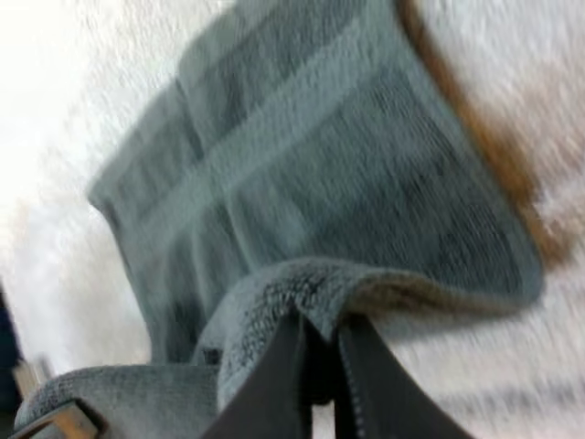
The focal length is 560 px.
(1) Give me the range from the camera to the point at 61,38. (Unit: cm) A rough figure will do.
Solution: 42 cm.
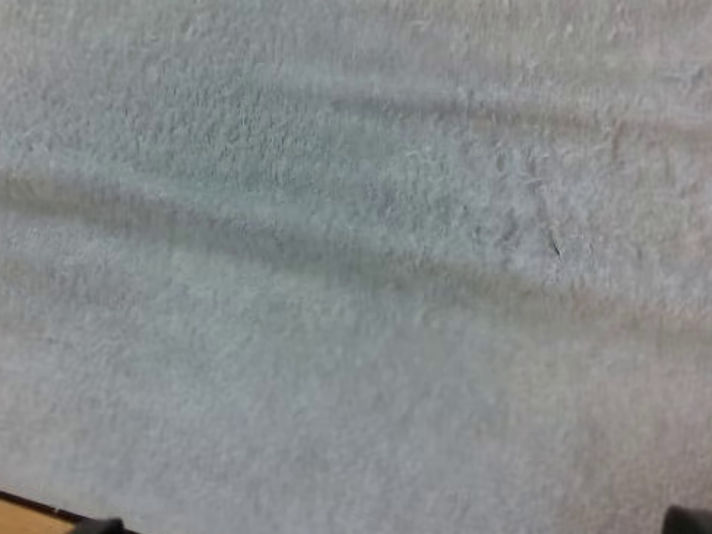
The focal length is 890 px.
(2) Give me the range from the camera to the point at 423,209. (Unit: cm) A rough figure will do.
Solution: 38 cm.
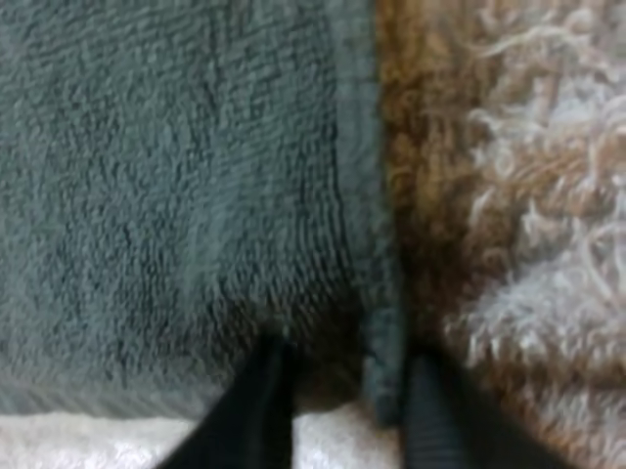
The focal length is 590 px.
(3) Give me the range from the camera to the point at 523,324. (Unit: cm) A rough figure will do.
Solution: 11 cm.
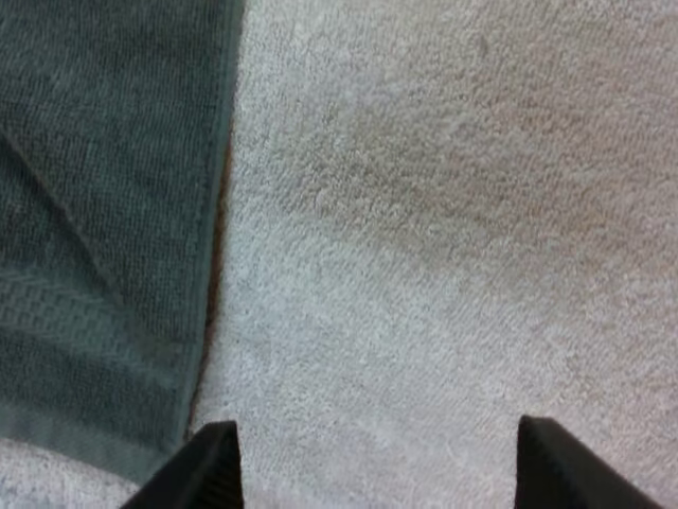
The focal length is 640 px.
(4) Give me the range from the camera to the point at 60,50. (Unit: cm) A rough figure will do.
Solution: 27 cm.
